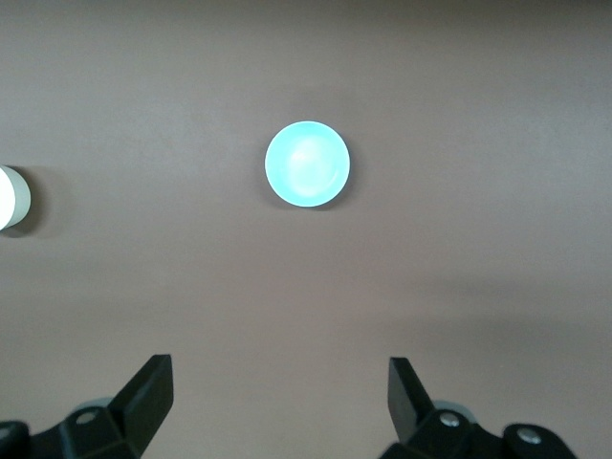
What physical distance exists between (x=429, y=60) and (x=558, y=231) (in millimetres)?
319

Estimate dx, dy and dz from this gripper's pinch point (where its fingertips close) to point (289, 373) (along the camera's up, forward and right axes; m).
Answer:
(-0.174, 0.443, -0.021)

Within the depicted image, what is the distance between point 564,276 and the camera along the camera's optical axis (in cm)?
55.6

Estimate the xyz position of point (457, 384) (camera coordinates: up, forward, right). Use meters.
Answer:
(-0.246, 0.587, 0.238)

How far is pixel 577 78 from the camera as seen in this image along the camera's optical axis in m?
0.52

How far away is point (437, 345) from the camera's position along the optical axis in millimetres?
582

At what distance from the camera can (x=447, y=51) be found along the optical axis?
1.750 ft

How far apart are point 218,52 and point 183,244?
0.30 m

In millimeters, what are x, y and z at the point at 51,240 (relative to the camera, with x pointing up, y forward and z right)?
(-16, 612, -430)

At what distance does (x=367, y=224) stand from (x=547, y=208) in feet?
0.88

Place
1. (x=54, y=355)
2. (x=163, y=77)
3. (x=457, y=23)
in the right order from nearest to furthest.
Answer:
(x=457, y=23) < (x=163, y=77) < (x=54, y=355)

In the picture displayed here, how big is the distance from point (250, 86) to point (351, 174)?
0.669ft

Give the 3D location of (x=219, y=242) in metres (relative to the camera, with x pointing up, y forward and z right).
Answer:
(-0.018, 0.591, -0.142)

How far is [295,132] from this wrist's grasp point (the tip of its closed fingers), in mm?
426

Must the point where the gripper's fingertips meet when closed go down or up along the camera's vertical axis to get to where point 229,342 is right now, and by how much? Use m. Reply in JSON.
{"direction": "down", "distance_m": 0.125}

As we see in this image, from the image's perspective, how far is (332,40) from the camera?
0.54 meters

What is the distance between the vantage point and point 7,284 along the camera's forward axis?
0.63m

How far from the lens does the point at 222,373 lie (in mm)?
616

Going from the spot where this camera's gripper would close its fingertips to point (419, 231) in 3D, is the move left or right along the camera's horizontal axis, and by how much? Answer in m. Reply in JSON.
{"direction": "right", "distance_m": 0.180}

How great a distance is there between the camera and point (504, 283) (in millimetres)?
564

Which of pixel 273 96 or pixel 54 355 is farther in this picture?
pixel 54 355

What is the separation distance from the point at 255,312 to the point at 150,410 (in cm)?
47.6

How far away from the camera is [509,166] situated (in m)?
0.54

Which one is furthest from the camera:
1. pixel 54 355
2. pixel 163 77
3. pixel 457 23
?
pixel 54 355

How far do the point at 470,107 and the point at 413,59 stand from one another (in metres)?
0.11

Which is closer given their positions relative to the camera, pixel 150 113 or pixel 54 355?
pixel 150 113
